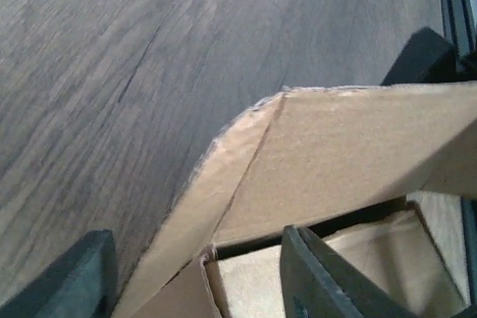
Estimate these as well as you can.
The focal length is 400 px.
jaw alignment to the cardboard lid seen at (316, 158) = 3.3 centimeters to the right; 1.1 centimeters up.
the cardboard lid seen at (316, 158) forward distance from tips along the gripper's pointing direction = 2.5 centimeters.
